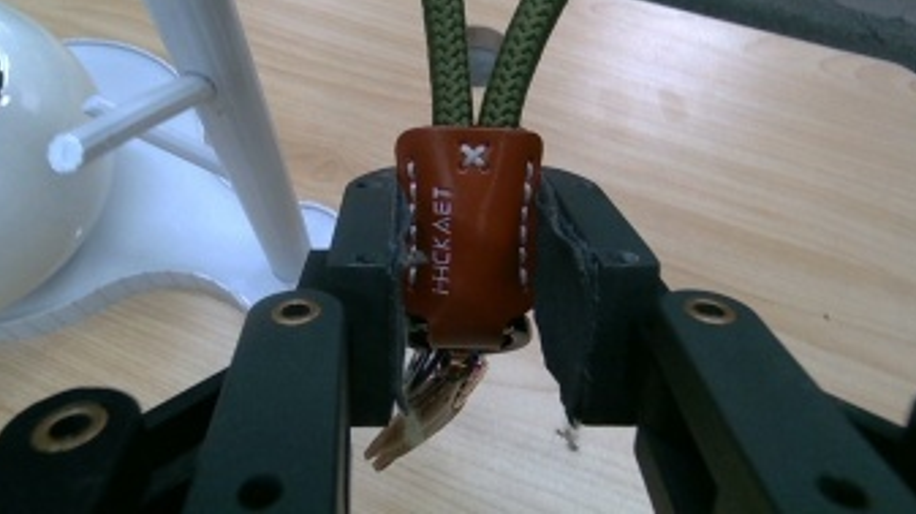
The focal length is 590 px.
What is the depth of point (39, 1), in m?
0.37
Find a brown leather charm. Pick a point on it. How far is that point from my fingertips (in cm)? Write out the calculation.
Where the fingertips would meet: pixel (466, 221), depth ≈ 11.2 cm
Brown leather charm: pixel (466, 167), depth ≈ 8.8 cm
Forward = object depth - fingertip depth = 8.8 - 11.2 = -2.4 cm
Right of the fingertips ≈ -0.2 cm
Down from the fingertips ≈ -0.9 cm
Distance = √(forward² + right² + down²) = √((-2.4)² + (-0.2)² + (-0.9)²) = 2.6 cm
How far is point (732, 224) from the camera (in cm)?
28.3
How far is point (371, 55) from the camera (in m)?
0.34
